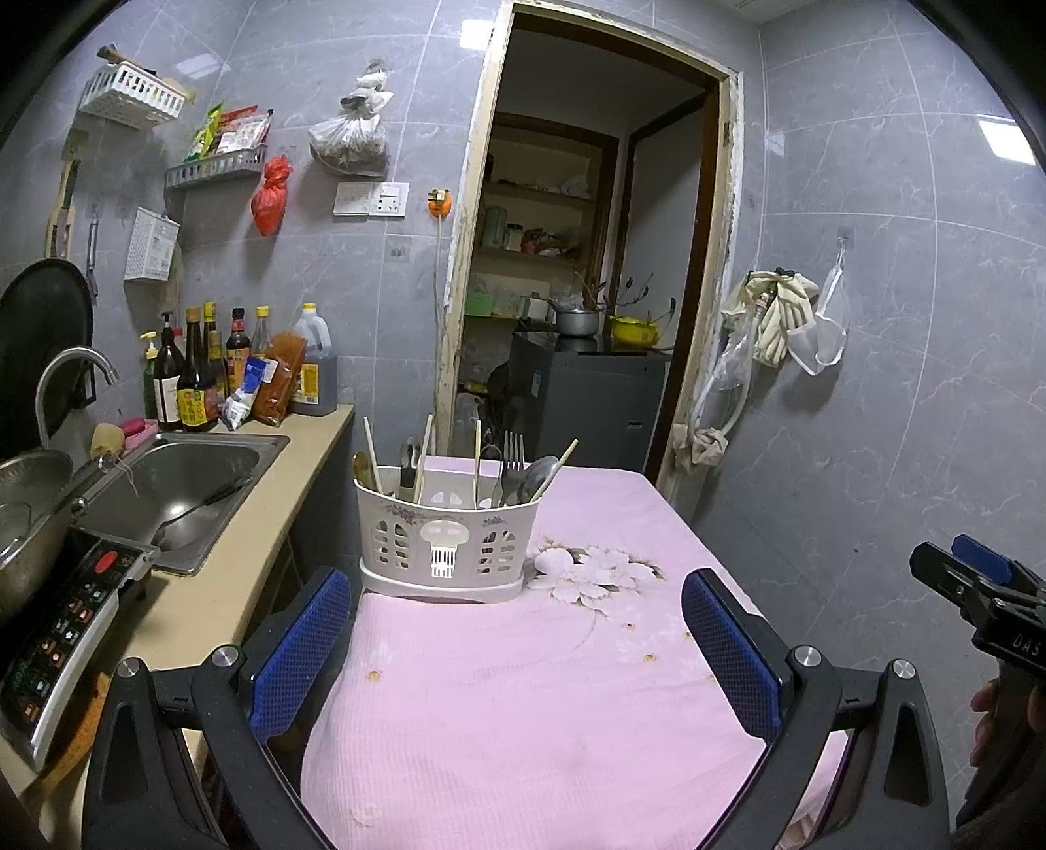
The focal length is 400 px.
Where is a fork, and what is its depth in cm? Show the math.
Pixel: (514, 461)
Edge pixels: (511, 495), (515, 432)
Span in the image = √((515 - 511)² + (495 - 432)²) = 63 px
Physical span ≈ 6.8 cm
Distance from the camera = focal length × physical span / span in the image = 400 × 6.8 / 63 = 43.2 cm
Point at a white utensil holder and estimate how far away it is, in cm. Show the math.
Pixel: (401, 535)
Edge pixels: (360, 528), (527, 541)
Span in the image = √((527 - 360)² + (541 - 528)²) = 168 px
Physical span ≈ 17.3 cm
Distance from the camera = focal length × physical span / span in the image = 400 × 17.3 / 168 = 41.2 cm
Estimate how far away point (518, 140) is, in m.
1.781
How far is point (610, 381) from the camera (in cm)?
144.1
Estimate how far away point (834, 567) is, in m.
0.682
